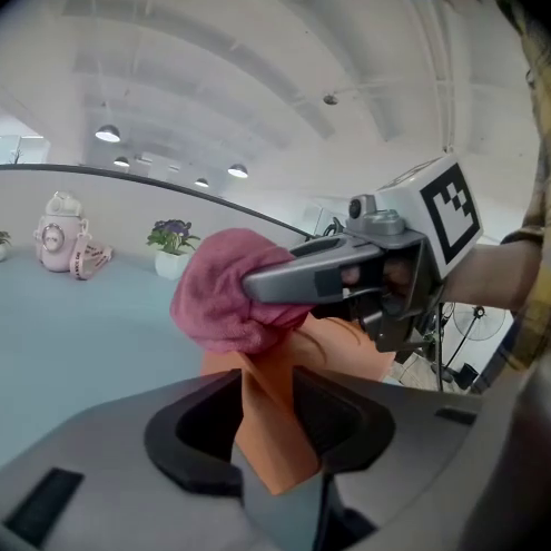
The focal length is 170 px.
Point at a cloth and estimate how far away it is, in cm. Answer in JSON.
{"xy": [212, 308], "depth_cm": 12.4}
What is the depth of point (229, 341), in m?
0.126
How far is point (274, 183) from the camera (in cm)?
414.3
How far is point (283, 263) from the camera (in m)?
0.129
